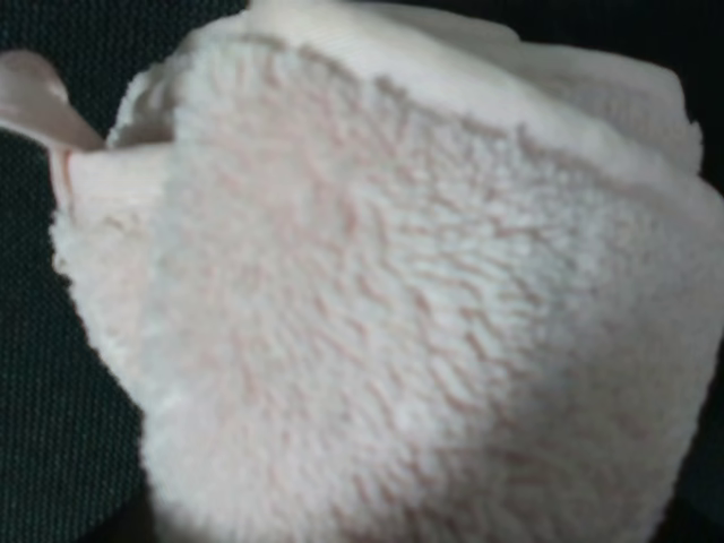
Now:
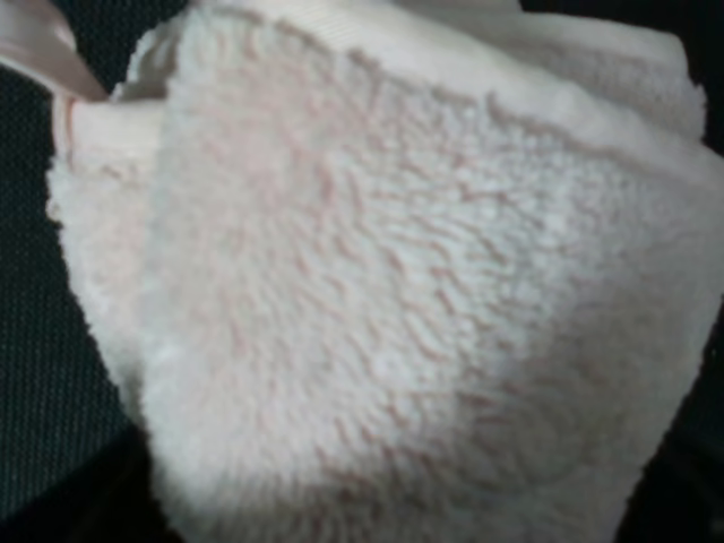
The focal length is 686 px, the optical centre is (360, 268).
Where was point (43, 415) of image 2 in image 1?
[43, 443]
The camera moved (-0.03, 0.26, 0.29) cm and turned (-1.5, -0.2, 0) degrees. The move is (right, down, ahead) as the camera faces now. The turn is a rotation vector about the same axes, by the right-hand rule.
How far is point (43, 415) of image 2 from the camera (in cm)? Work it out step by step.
Same point in image 1: (43, 443)
Lens distortion: small
Corrected for the turn = (43, 443) rotated by (1.5, 0.2, 0) degrees = (48, 424)
Parallax in y = 424 - 415 = 9 px, too small to triangulate
Depth: about 16.3 cm
